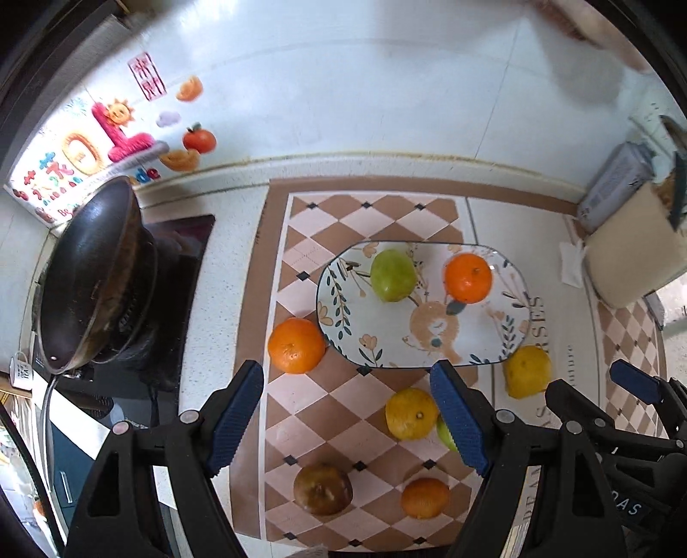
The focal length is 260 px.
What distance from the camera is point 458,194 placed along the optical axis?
0.385m

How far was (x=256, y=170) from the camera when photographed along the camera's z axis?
0.386 metres

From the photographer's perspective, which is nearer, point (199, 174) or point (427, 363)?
point (427, 363)

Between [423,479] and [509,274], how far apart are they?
280mm

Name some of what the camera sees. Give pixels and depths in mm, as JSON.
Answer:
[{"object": "oval plate", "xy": [507, 343], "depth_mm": 280}, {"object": "orange", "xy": [467, 278], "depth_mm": 278}, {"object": "green apple", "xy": [393, 276], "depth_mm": 282}]

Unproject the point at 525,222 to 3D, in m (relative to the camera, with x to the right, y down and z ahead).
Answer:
(0.305, -0.117, 0.361)

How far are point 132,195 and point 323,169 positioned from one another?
29.1 centimetres

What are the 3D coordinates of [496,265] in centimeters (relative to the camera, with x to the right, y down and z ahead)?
(20.5, -3.6, 31.7)

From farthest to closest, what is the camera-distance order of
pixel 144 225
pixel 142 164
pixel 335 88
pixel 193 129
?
pixel 144 225, pixel 142 164, pixel 193 129, pixel 335 88

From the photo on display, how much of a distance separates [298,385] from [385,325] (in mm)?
127

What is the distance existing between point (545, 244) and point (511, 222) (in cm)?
7.4

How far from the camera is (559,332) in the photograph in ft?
0.964

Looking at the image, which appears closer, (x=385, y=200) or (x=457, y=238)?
(x=457, y=238)

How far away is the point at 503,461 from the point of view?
0.167ft

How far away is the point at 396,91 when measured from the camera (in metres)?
0.260

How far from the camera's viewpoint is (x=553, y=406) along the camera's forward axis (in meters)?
0.105

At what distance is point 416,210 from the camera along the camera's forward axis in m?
0.377

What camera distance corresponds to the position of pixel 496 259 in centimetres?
31.5
